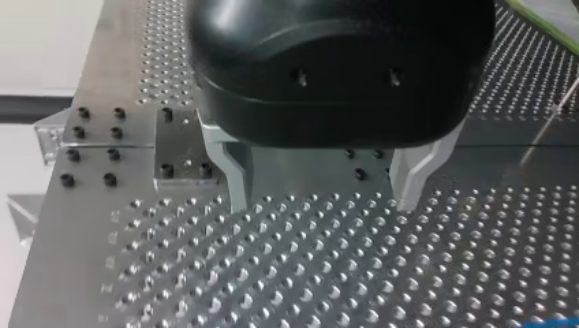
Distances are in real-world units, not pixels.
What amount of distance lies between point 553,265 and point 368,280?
16.2 centimetres

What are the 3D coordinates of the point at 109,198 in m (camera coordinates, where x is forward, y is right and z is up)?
(0.311, -0.138, -0.016)

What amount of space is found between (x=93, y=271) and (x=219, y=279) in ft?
0.26

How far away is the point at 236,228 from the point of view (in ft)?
1.02

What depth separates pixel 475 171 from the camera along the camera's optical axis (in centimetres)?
41.8

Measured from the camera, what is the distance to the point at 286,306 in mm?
268

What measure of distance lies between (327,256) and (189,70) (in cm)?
28.3

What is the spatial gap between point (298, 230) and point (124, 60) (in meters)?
0.29

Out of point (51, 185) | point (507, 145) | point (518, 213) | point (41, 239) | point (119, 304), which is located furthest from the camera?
point (507, 145)

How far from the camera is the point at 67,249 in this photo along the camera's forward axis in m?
0.27

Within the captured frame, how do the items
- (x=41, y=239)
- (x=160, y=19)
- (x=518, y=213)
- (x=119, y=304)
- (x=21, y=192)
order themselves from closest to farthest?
1. (x=119, y=304)
2. (x=41, y=239)
3. (x=21, y=192)
4. (x=518, y=213)
5. (x=160, y=19)

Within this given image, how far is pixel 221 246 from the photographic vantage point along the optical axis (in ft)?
0.97

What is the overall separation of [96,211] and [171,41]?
0.29m

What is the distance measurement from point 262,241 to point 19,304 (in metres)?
0.15

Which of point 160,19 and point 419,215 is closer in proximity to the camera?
point 419,215

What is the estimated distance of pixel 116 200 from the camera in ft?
1.02

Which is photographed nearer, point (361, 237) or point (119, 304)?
point (119, 304)

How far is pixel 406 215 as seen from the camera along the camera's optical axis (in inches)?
13.82

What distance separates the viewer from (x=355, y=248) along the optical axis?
0.32 meters

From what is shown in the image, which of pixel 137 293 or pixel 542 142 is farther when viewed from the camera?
pixel 542 142

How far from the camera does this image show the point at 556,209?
392 millimetres

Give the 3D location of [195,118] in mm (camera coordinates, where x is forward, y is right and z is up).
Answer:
(397, -94, 56)

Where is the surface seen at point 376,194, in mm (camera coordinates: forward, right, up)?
(368, 73, -16)
